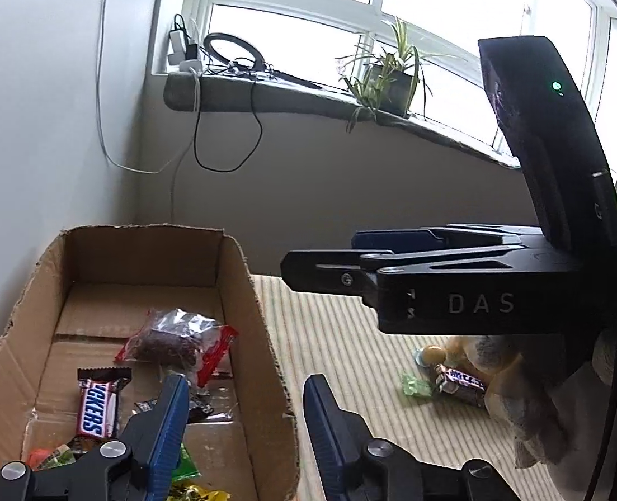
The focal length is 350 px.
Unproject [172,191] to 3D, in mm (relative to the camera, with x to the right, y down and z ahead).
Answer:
(-281, -130, 680)

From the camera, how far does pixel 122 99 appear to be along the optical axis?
0.451 m

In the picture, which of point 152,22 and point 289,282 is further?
point 152,22

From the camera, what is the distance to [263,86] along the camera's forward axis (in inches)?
24.90

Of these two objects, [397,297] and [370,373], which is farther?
[370,373]

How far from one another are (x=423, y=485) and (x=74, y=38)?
412 millimetres

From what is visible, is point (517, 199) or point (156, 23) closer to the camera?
point (156, 23)

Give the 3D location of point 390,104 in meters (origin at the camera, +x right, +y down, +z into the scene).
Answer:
(0.196, -0.331, 0.722)

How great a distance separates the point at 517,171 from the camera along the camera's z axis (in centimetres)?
84.5

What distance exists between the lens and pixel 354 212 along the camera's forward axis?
799mm

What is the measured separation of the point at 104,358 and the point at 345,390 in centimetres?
19.9

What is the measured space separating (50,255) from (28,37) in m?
0.189

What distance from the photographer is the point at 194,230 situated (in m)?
0.308

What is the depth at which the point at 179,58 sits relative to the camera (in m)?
0.654

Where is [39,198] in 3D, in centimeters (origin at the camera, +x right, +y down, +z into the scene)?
(-23.9, -5.7, 24.2)

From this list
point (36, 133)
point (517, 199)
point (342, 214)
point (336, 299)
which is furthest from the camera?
point (517, 199)

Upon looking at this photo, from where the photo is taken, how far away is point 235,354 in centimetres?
25.5

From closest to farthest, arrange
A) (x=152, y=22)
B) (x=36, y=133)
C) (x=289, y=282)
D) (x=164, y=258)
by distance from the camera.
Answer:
(x=289, y=282)
(x=36, y=133)
(x=164, y=258)
(x=152, y=22)

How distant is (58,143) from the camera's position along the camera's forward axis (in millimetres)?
264

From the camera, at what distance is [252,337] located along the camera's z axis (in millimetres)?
234

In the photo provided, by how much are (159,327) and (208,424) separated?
80 mm

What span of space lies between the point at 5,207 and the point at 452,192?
0.893 meters

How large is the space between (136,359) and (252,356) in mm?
91
